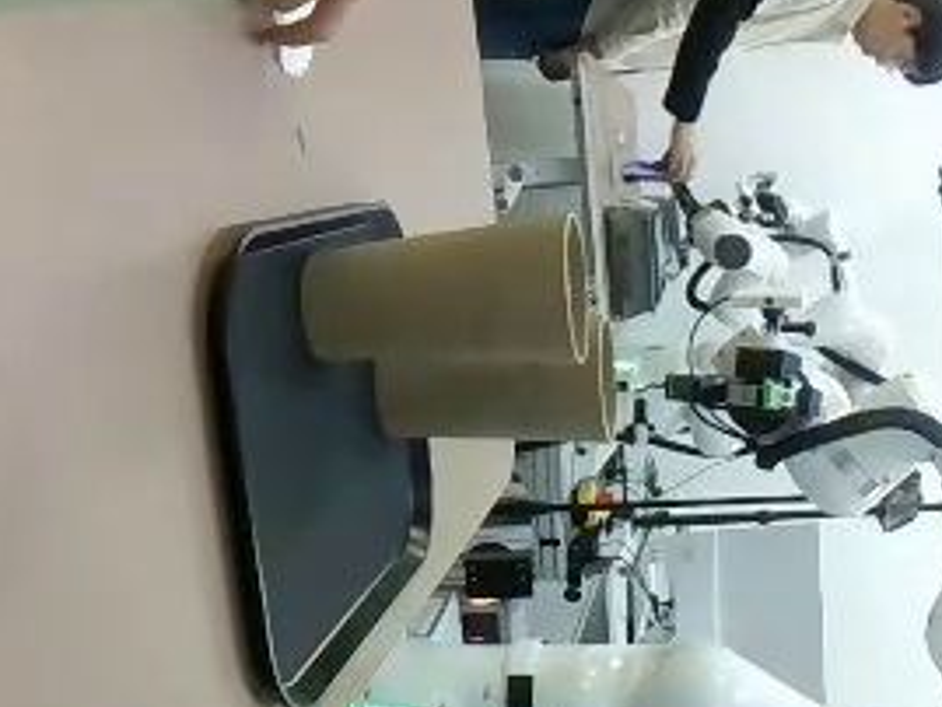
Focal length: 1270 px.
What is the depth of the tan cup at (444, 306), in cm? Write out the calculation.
Physical size ~ 7.3 cm
Edges: (444, 232), (444, 362)
Size in the image = 362 - 232 = 130 px
Depth = focal length * physical size / size in the image = 1270 * 7.3 / 130 = 71.3 cm
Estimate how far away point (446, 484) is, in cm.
104.6
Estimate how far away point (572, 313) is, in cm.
68.0
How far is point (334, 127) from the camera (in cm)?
80.2
